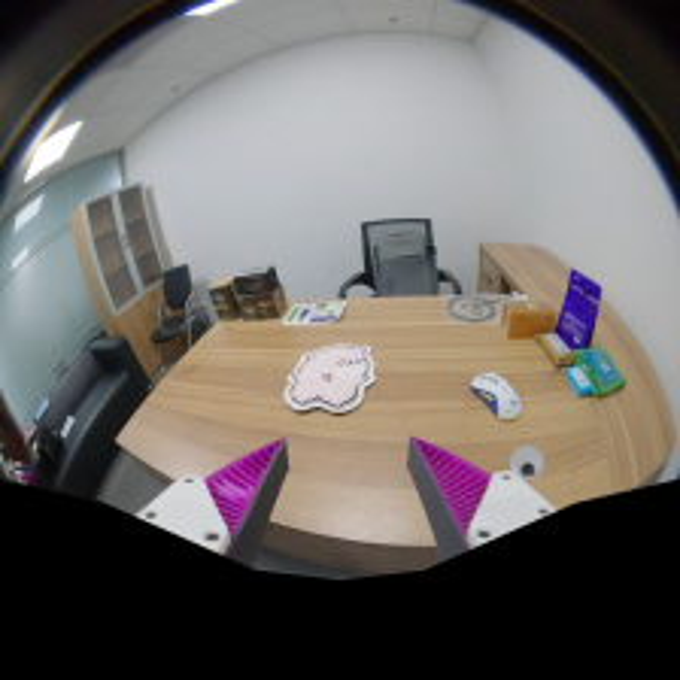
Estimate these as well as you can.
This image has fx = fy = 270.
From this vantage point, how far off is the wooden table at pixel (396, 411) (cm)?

48cm

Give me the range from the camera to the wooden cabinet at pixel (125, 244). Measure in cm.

167cm

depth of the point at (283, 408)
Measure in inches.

21in

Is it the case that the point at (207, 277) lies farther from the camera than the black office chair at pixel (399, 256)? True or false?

true

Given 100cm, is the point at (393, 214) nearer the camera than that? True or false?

false

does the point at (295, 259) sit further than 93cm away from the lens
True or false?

true

